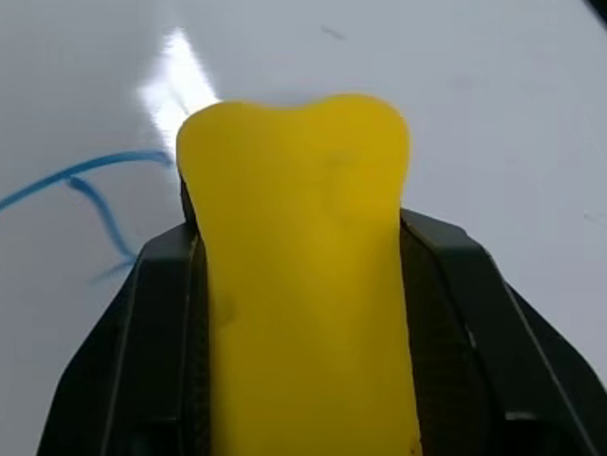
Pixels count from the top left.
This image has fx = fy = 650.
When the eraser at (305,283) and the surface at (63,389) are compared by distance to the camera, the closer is the surface at (63,389).
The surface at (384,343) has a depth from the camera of 8.7 centimeters.
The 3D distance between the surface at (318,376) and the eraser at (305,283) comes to 1.2 centimeters.
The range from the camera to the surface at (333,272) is 9.0 centimeters.
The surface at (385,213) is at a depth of 9.7 centimeters.
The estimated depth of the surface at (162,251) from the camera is 8.3 centimeters.
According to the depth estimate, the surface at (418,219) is 9.8 centimeters from the camera.
